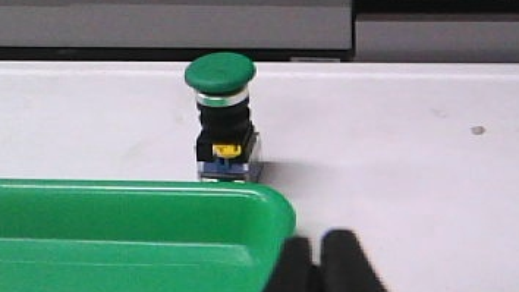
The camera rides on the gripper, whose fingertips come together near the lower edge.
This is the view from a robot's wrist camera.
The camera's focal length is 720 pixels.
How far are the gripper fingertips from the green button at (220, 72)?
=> around 0.275m
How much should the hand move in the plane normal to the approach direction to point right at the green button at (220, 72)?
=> left 0.054m and down 0.054m
